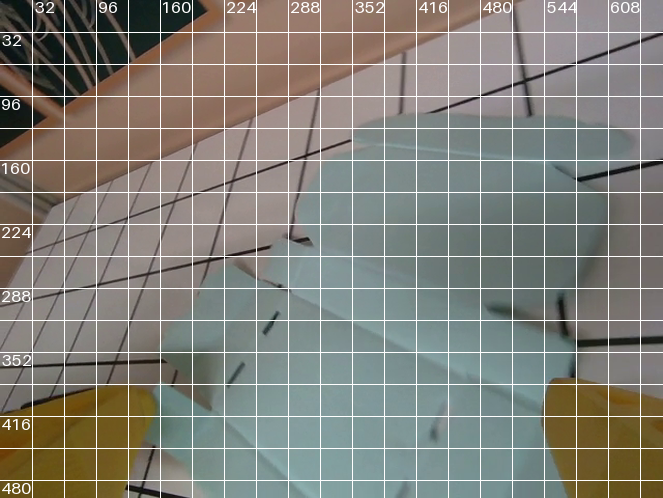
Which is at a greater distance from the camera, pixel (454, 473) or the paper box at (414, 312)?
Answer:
the paper box at (414, 312)
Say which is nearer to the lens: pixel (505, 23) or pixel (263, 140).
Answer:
pixel (505, 23)
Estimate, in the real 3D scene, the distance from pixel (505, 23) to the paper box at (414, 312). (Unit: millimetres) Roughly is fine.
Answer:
264 millimeters
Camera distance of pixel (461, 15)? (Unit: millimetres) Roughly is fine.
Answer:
382 millimeters
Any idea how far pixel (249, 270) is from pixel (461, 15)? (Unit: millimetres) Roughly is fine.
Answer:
310 millimeters
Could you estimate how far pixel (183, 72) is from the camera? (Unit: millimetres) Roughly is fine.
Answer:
499 millimeters
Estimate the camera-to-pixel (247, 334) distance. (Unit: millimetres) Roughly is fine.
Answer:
330 millimeters
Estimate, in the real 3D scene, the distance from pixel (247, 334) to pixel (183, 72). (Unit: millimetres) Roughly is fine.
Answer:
352 millimeters
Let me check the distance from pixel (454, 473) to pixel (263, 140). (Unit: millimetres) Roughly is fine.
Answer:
376 millimeters
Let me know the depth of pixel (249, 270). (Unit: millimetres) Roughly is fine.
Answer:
367 millimeters
